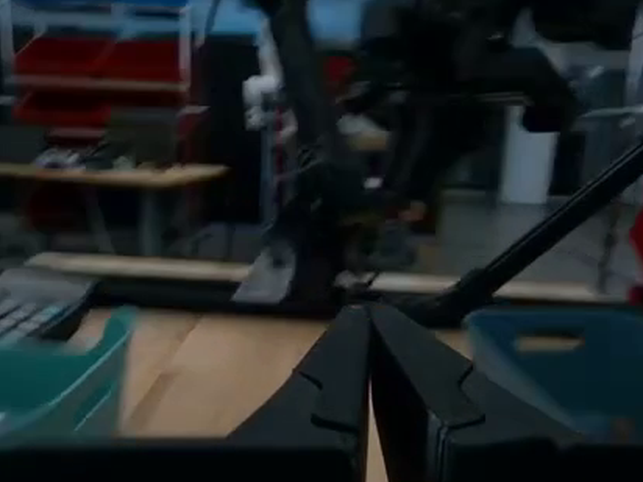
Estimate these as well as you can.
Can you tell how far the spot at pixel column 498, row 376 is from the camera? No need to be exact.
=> 0.26 metres
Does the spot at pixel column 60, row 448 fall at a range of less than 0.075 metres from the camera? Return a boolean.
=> True
